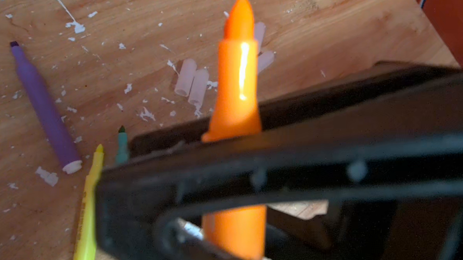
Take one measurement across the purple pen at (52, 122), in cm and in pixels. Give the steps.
Real size ≈ 12.5 cm
Edges: (13, 41), (75, 171)
Apparent size = √((75 - 13)² + (171 - 41)²) = 144 px
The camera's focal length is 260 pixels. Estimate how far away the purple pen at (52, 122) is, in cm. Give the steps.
Depth = focal length × real size / apparent size = 260 × 12.5 / 144 = 22.6 cm
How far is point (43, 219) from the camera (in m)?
0.214
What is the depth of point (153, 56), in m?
0.284
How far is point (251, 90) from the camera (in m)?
0.064
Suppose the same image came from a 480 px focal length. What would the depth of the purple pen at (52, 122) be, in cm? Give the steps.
Depth = focal length × real size / apparent size = 480 × 12.5 / 144 = 41.7 cm
